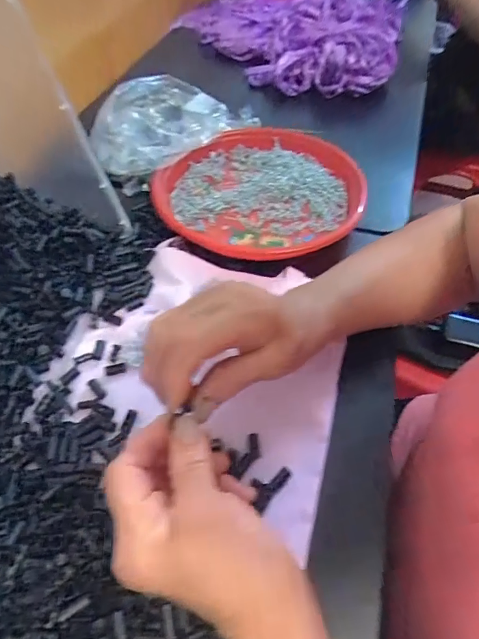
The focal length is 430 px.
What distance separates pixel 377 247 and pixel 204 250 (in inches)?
6.60

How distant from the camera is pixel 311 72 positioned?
67.5 cm

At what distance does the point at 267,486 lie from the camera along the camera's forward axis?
0.31 metres

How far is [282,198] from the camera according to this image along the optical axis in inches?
19.83

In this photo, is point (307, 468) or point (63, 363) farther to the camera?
point (63, 363)

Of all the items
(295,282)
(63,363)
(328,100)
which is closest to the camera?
(63,363)

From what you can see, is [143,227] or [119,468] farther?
[143,227]

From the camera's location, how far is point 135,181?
20.30 inches

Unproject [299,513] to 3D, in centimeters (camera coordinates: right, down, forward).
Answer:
(4.2, 13.5, 29.9)

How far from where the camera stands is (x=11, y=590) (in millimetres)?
261

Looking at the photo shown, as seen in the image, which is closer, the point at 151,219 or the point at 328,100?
the point at 151,219

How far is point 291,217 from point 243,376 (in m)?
0.27

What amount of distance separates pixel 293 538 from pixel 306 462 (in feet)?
0.18

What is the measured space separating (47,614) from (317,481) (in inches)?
7.44

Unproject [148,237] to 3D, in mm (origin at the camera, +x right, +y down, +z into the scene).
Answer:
(-97, -88, 461)

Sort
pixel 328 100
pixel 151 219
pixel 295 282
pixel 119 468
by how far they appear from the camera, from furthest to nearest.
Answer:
pixel 328 100 → pixel 151 219 → pixel 295 282 → pixel 119 468

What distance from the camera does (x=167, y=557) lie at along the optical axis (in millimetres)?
199

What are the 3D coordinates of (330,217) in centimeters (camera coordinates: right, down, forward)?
(10.4, -11.7, 49.1)

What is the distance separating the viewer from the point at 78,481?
0.31 metres

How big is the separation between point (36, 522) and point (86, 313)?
184mm

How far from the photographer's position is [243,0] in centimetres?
85.4

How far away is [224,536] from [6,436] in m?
0.20

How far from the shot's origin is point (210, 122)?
0.55 metres
